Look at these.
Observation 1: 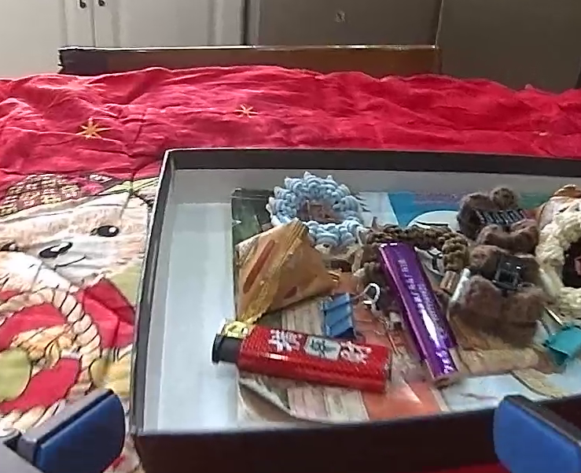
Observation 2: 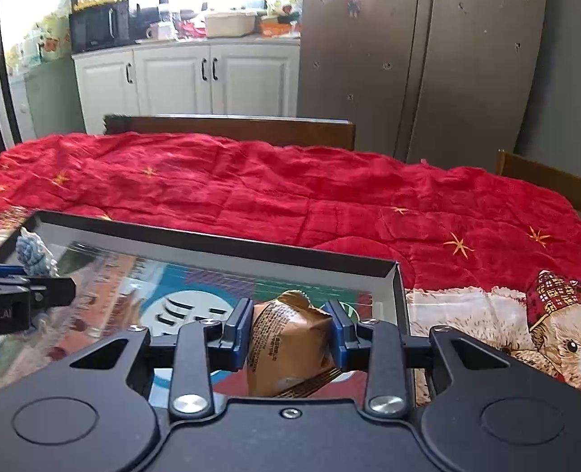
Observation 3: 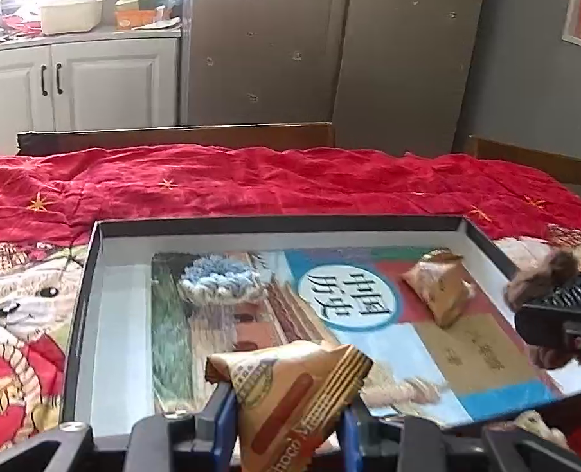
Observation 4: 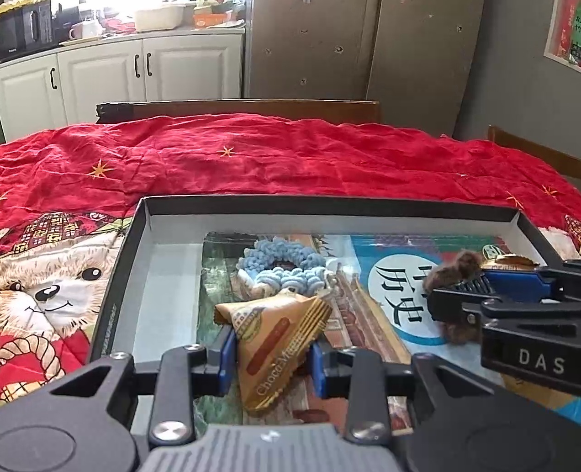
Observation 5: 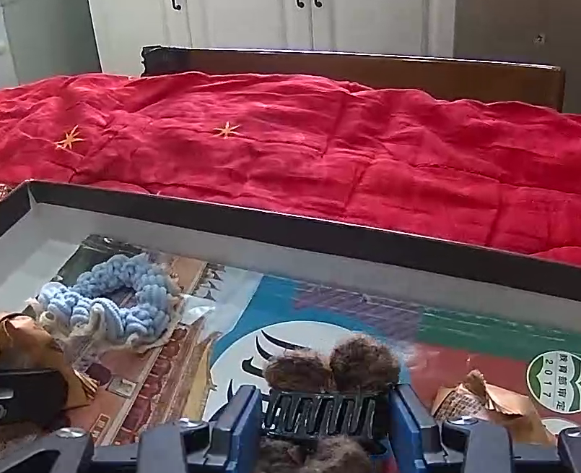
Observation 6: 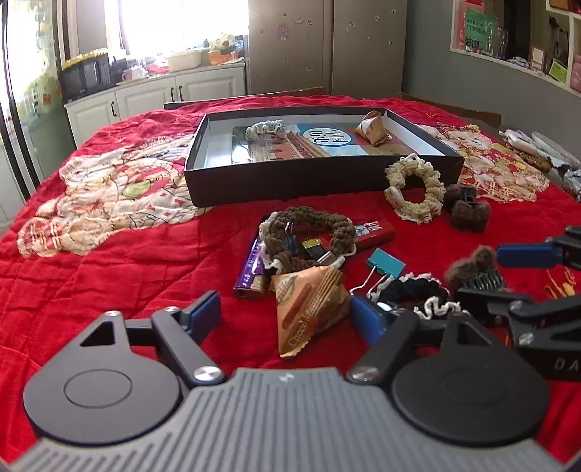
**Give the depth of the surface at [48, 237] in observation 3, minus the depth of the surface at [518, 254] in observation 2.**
11 cm

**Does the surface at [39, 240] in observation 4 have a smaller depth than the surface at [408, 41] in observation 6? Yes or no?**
yes

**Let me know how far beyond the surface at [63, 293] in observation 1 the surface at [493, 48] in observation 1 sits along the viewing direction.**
approximately 110 cm

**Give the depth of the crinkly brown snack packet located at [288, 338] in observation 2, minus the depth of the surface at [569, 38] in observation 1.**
-131 cm

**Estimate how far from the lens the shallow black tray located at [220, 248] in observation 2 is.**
approximately 24 cm

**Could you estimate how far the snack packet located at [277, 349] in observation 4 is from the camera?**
approximately 14 cm

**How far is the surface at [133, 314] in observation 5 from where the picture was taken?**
approximately 21 cm

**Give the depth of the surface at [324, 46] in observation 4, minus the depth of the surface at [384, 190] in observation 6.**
81 cm

